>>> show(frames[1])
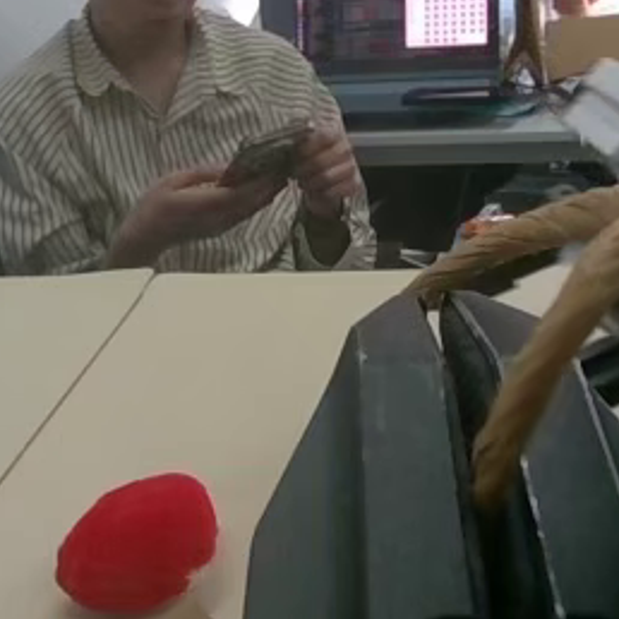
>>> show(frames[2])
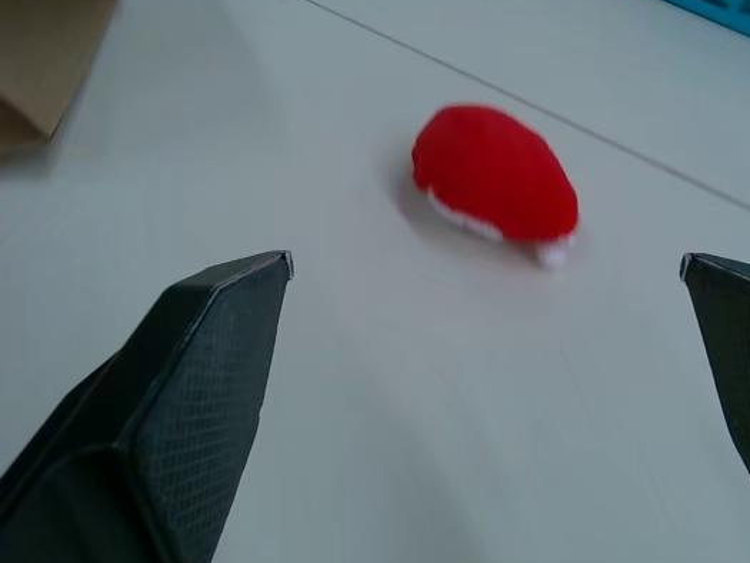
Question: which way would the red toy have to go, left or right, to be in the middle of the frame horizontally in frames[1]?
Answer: right

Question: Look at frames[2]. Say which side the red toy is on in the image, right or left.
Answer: right

